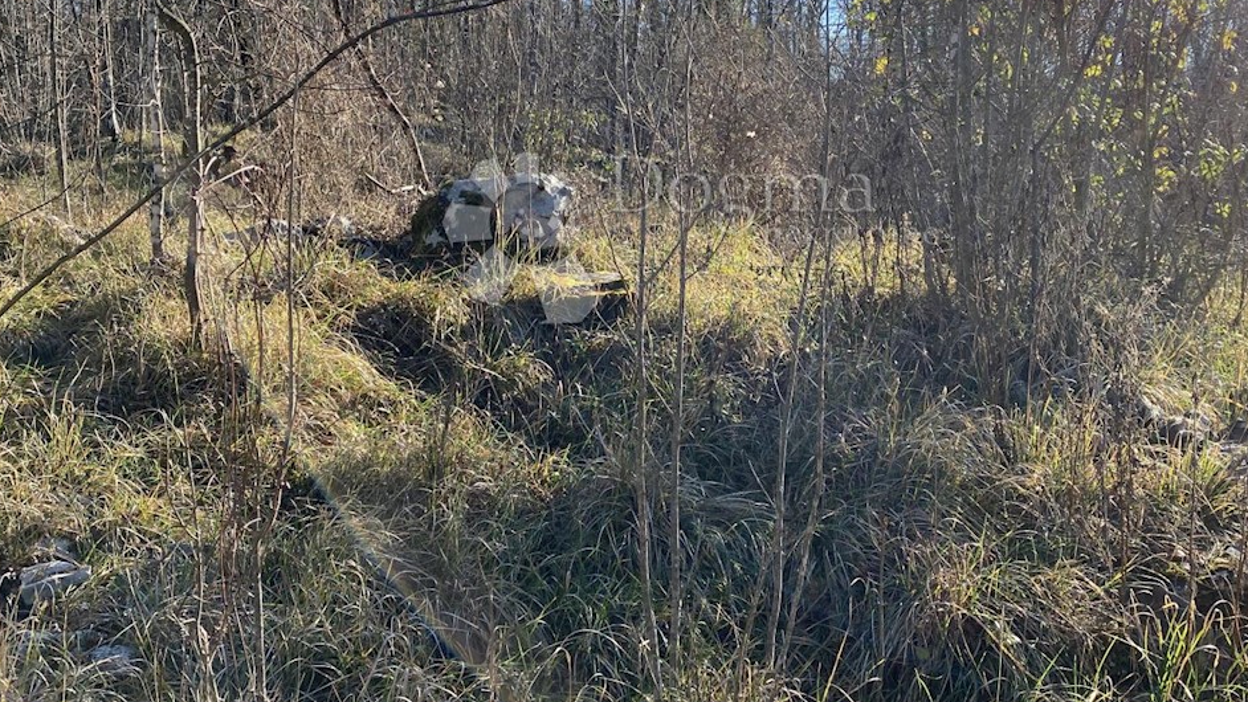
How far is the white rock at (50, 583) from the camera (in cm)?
301.8
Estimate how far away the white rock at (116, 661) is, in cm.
268.6
